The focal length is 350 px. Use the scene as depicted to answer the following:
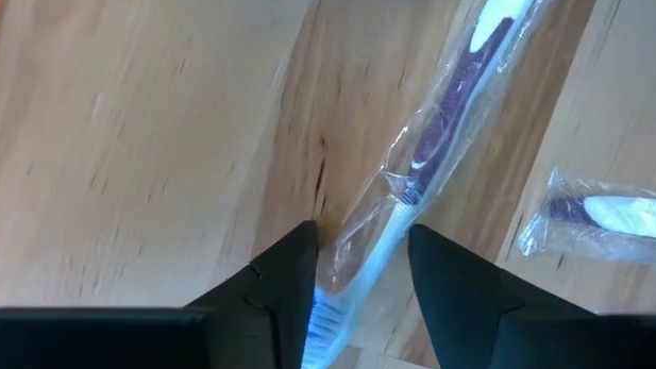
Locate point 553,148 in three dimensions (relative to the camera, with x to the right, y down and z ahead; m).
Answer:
(0.067, -0.011, 0.101)

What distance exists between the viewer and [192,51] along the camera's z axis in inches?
3.48

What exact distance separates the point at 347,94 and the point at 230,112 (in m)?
0.031

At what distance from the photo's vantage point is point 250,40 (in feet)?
0.295

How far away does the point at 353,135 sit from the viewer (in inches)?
3.73

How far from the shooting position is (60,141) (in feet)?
0.284

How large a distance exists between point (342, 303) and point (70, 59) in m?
0.095

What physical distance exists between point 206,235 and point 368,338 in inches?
2.17

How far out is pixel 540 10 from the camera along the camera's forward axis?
97mm

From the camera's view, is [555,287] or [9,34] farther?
[555,287]

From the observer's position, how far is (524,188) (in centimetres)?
10.1

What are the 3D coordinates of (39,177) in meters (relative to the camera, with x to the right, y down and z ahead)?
(-0.073, -0.002, 0.087)

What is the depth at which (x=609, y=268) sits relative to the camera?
10.5 centimetres

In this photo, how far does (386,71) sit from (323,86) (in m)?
0.018

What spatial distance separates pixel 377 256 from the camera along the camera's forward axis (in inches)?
3.85

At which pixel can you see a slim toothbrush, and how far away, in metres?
(416, 193), 0.097 metres
